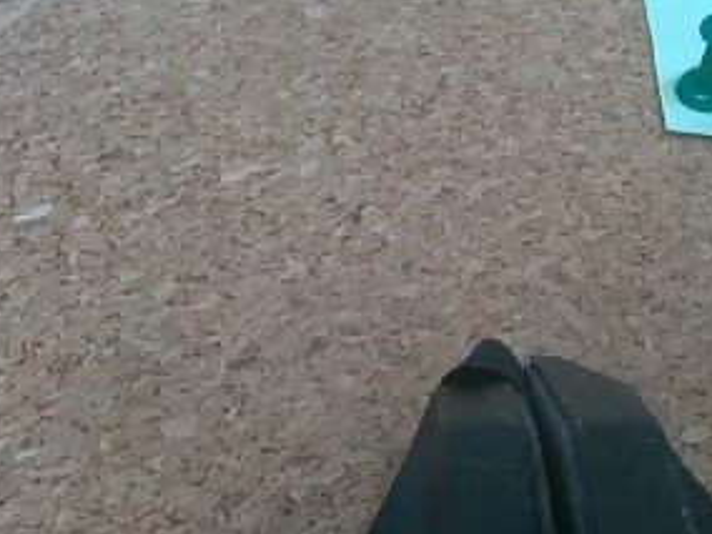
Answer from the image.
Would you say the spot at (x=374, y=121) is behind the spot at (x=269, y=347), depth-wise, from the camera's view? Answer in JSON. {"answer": true}
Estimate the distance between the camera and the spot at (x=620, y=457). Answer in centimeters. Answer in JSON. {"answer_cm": 7.7}
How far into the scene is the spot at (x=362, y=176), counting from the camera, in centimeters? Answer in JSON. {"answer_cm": 13.0}
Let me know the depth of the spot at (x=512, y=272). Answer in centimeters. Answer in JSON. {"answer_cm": 11.9}
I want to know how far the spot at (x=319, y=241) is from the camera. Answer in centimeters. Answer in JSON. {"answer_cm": 12.2}
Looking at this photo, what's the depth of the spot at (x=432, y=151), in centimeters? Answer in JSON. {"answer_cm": 13.3}
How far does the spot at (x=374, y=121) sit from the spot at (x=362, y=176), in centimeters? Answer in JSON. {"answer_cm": 1.1}
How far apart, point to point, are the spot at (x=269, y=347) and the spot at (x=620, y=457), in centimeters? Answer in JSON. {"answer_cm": 4.7}
